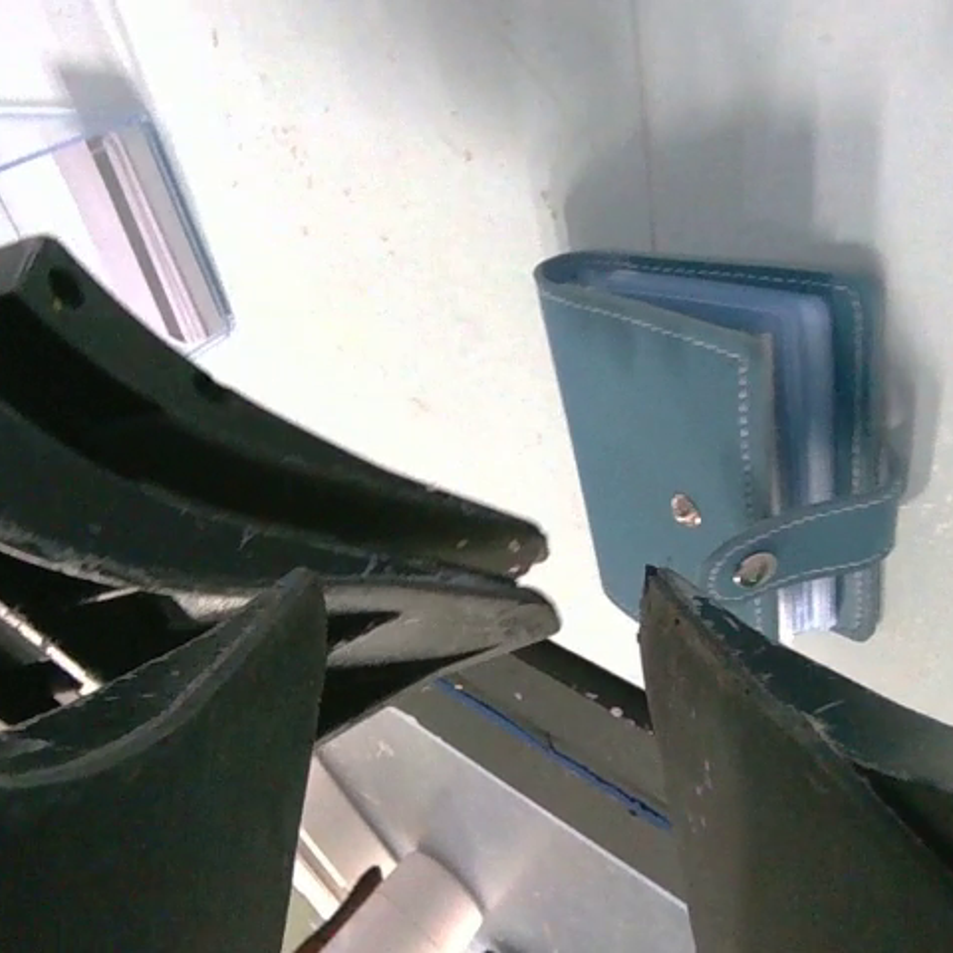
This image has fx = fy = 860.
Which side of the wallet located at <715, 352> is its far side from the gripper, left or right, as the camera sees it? right
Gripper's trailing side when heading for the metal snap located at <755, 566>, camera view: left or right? left
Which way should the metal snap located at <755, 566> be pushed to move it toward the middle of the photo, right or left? left
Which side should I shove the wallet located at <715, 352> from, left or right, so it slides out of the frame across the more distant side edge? right
